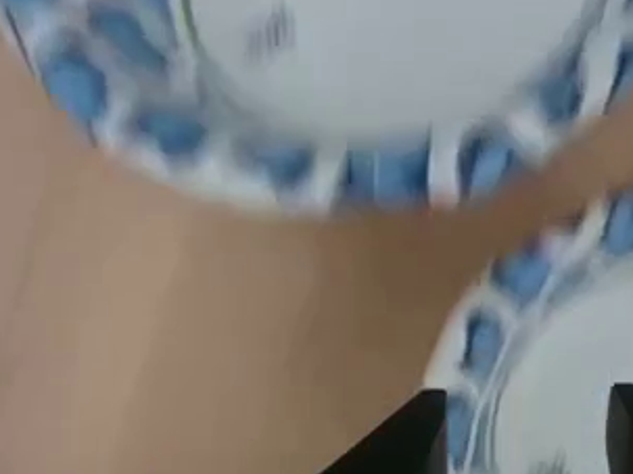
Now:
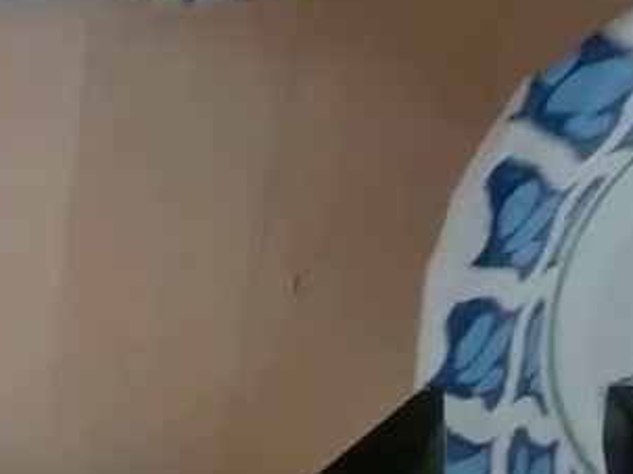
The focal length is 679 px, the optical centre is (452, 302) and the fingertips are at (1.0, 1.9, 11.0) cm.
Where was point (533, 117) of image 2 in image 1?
[496, 279]
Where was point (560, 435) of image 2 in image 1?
out of view
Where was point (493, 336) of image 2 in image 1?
[461, 420]
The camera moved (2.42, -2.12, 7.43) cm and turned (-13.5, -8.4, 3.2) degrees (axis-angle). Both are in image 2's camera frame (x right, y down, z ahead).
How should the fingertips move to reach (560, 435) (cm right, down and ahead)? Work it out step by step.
In image 1: out of view, so can't triangulate
Depth ≈ 15.7 cm
Right of the camera = (x - centre x) · depth / focal length = (560 - 452) · 15.7 / 679 = 2.5 cm
Down from the camera = (y - centre y) · depth / focal length = (435 - 302) · 15.7 / 679 = 3.1 cm
Offset = (right, down, depth) - fingertips = (2.5, 3.1, 15.7) - (1.0, 1.9, 11.0) = (1.5, 1.2, 4.7) cm
Is that point where the fingertips would close? no
